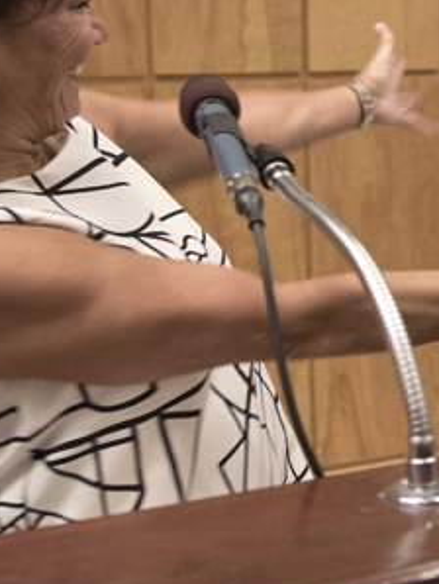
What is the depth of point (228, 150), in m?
1.072
